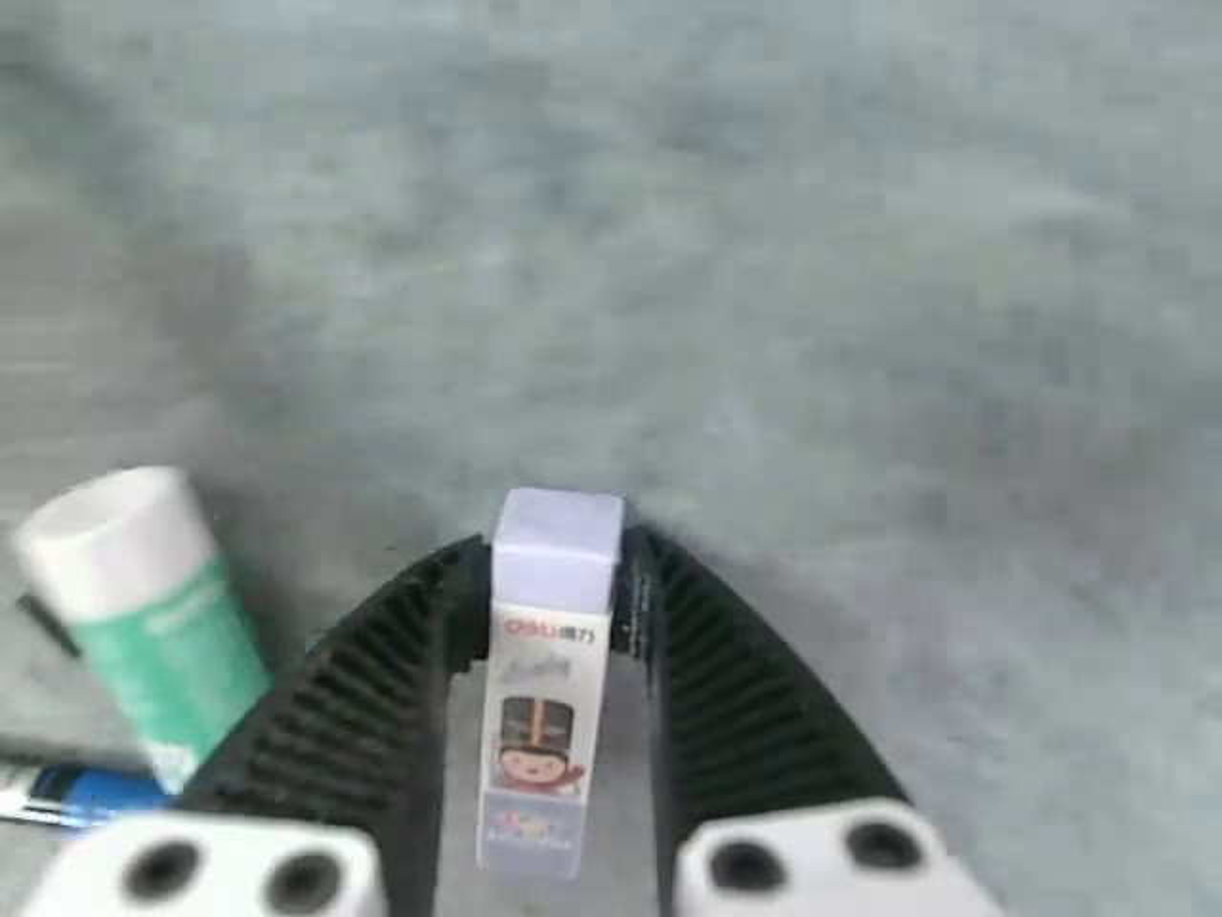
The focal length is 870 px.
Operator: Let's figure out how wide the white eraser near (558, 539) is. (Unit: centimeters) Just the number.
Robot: 1.6
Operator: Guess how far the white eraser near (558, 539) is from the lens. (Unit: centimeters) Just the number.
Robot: 11.1
